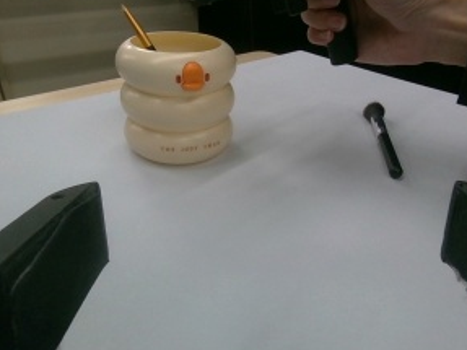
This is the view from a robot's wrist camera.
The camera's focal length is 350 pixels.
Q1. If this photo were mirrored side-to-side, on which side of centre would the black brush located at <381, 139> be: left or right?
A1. left

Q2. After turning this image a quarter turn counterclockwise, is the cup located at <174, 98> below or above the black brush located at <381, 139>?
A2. below

